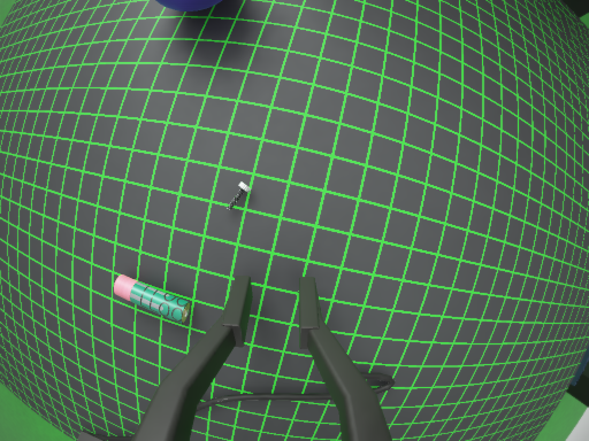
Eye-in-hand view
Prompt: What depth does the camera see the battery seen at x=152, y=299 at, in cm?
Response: Its depth is about 13.8 centimeters.

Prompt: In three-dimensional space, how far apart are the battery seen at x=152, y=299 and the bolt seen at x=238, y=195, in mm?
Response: My estimate is 81 millimeters.

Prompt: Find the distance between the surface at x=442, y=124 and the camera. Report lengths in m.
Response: Around 0.150 meters.

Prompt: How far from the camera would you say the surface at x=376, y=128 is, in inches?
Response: It's roughly 5.9 inches from the lens.

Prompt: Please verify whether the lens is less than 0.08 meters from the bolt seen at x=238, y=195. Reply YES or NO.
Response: NO

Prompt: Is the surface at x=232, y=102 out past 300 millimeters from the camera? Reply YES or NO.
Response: NO

